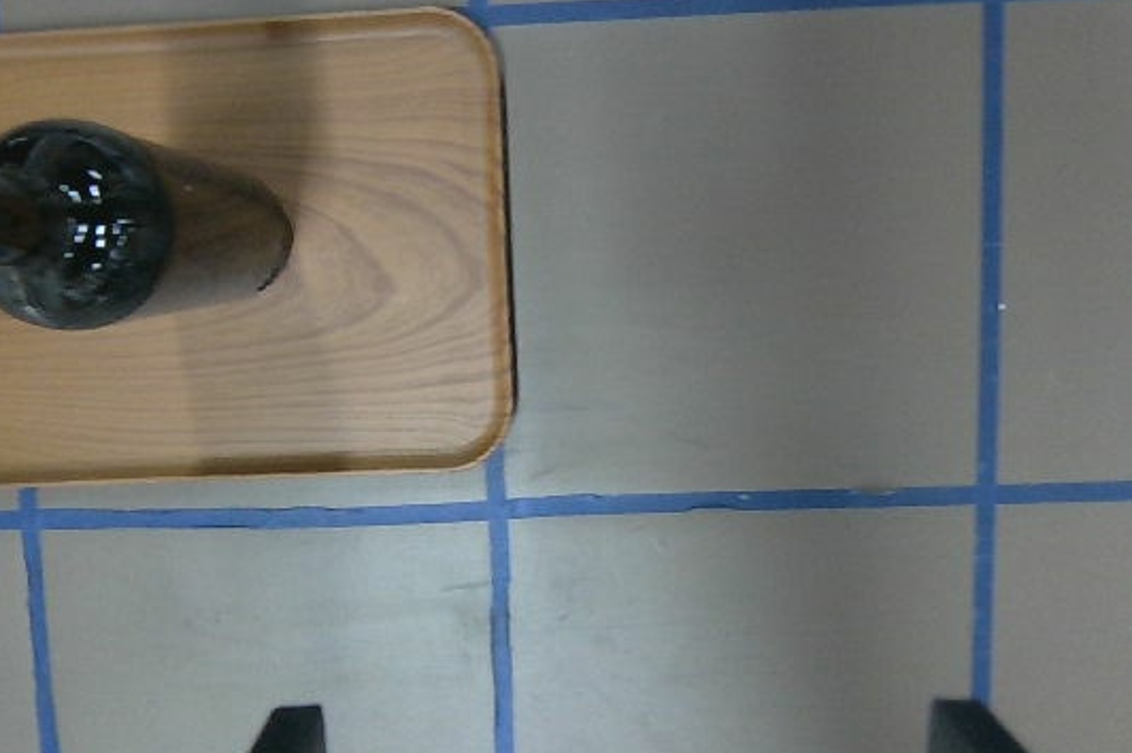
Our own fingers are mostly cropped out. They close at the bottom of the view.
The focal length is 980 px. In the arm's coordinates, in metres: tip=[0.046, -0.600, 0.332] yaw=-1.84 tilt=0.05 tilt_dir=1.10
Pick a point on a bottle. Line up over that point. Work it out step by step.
Bottle: pixel (81, 224)
Spot straight below the gripper: (604, 423)
Offset right in the picture ≈ -0.164 m
Offset up in the picture ≈ 0.091 m
Picture right, in the arm's axes = (cos(yaw), sin(yaw)) = (cos(-1.84), sin(-1.84)) = (-0.266, -0.964)
Picture up, in the arm's axes = (-sin(yaw), cos(yaw)) = (0.964, -0.266)
Move = offset right × picture right + offset up × picture up = -0.164 × (-0.266, -0.964) + 0.091 × (0.964, -0.266) = (0.131, 0.134) m
New position = tip + move = (0.046, -0.600) + (0.131, 0.134) = (0.177, -0.466) m
Distance to move = √(0.131² + 0.134²) = 0.187 m
Lined up already (within 0.02 m)? 0.187 ≥ 0.02, so no
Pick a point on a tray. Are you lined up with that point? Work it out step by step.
Tray: pixel (371, 362)
Spot straight below the gripper: (604, 423)
Offset right in the picture ≈ -0.116 m
Offset up in the picture ≈ 0.031 m
Picture right, in the arm's axes = (cos(yaw), sin(yaw)) = (cos(-1.84), sin(-1.84)) = (-0.266, -0.964)
Picture up, in the arm's axes = (-sin(yaw), cos(yaw)) = (0.964, -0.266)
Move = offset right × picture right + offset up × picture up = -0.116 × (-0.266, -0.964) + 0.031 × (0.964, -0.266) = (0.061, 0.104) m
New position = tip + move = (0.046, -0.600) + (0.061, 0.104) = (0.107, -0.496) m
Distance to move = √(0.061² + 0.104²) = 0.121 m
Lined up (within 0.02 m)? 0.121 ≥ 0.02, so no
